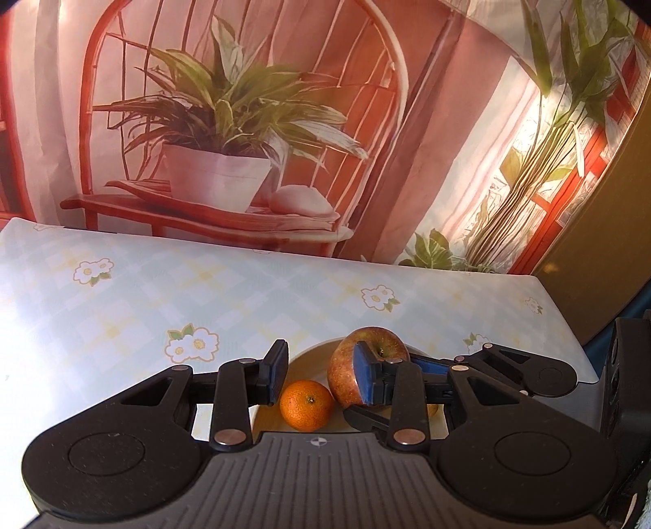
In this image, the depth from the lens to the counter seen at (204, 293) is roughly 10.6 inches.
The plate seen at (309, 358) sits 8.9 inches from the camera.
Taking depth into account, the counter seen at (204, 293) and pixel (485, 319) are 13.4 inches apart.
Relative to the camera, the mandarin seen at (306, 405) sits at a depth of 7.5 inches.
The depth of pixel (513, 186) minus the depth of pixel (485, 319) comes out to 3.1 inches.
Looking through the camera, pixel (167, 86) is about 10.3 inches away.
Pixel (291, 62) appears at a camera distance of 10.5 inches.
